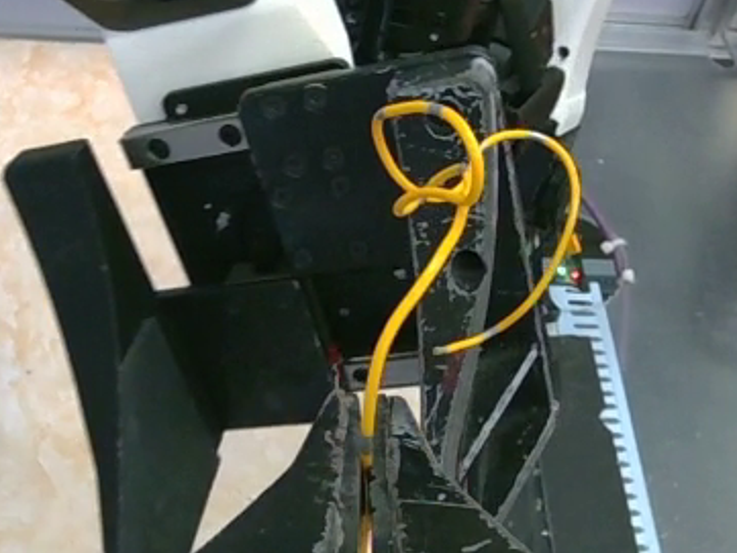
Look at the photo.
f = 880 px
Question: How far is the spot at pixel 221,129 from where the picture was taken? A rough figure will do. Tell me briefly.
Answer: Approximately 22 cm.

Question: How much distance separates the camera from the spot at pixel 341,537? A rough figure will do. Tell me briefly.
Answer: Close to 9 cm.

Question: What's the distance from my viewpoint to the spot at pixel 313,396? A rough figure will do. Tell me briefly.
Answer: Close to 25 cm.

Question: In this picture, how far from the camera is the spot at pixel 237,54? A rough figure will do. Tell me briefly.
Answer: It's roughly 21 cm from the lens.

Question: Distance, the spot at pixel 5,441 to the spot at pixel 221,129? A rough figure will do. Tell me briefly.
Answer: About 40 cm apart.

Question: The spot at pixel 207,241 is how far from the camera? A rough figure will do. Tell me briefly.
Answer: Its depth is about 24 cm.

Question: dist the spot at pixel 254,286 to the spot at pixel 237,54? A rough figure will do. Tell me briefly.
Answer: Best guess: 6 cm.

